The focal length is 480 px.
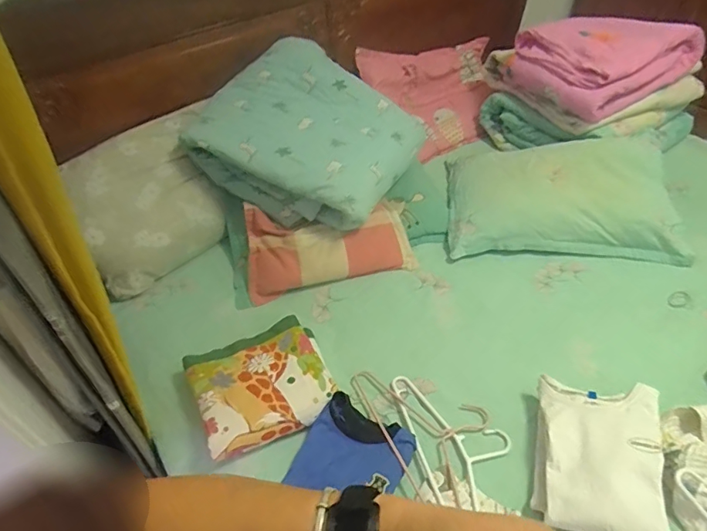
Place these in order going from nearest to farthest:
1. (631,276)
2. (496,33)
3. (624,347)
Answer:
(624,347) < (631,276) < (496,33)

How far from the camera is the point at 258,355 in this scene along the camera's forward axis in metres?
0.98

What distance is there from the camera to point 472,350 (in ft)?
3.47

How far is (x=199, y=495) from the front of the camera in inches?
13.04

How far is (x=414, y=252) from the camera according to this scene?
129.5 centimetres

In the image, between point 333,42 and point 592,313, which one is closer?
point 592,313

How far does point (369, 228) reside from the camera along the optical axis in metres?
1.21

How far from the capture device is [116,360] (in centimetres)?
86.9

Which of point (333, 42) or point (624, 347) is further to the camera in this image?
point (333, 42)

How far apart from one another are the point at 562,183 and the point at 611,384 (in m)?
0.55

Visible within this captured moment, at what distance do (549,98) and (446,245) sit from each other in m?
0.59

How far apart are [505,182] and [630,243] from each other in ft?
1.14

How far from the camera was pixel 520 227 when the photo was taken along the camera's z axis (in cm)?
126.3

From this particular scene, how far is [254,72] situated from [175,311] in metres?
0.66

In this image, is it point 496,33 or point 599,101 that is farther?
point 496,33

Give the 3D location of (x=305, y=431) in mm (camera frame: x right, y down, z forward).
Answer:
(-92, 317, 924)

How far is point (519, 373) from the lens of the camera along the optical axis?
1005mm

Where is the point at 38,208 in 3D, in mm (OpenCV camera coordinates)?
(-417, -76, 639)

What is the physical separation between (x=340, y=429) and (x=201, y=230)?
651 mm

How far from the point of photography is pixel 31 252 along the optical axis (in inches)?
27.25

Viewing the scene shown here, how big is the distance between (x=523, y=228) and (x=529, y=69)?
59.5cm

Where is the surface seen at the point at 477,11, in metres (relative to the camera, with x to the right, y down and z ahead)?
(0.455, -0.933, 1.771)

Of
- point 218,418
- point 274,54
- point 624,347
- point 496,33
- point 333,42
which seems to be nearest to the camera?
point 218,418
